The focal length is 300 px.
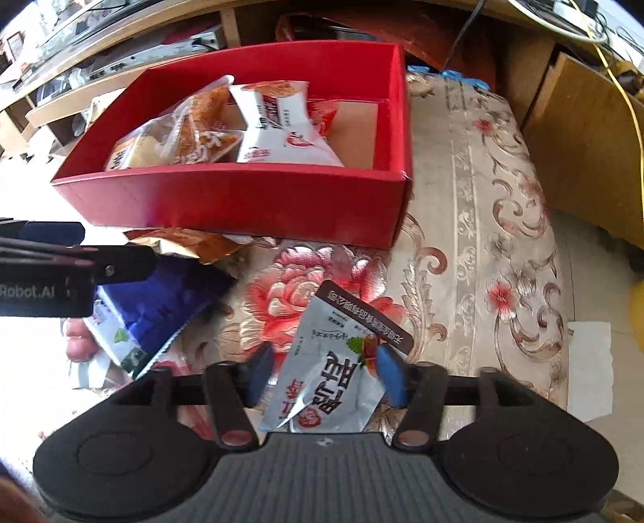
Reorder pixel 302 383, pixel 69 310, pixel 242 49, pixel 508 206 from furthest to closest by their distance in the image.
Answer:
pixel 242 49
pixel 508 206
pixel 302 383
pixel 69 310

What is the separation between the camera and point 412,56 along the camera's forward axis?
0.302 m

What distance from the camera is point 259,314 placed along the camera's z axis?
7.16 inches

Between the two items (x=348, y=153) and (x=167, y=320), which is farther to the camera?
(x=348, y=153)

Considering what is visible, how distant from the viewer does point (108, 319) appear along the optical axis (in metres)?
0.155

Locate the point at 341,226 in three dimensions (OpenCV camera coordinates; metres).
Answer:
(0.010, -0.032, 0.175)

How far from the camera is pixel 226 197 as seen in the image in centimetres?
16.4

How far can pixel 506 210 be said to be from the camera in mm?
198

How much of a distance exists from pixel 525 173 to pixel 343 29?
31.2 centimetres

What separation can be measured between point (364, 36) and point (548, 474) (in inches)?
18.21

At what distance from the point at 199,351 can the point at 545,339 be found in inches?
8.96

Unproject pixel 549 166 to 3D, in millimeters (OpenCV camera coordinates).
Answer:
(306, -154, 302)

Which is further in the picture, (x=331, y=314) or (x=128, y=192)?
(x=128, y=192)

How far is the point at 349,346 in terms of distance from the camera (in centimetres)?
14.1

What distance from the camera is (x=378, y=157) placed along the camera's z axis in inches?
8.81

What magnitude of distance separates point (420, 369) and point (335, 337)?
58mm

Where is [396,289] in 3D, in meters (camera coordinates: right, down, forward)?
(0.044, 0.006, 0.182)

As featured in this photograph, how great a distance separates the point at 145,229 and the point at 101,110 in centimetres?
36.6

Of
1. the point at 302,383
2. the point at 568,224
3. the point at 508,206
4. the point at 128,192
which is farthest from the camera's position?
the point at 568,224

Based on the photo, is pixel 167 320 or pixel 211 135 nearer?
pixel 167 320

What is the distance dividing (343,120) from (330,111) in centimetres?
2.7

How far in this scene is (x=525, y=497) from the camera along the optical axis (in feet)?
0.107

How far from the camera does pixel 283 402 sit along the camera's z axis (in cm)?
13.4
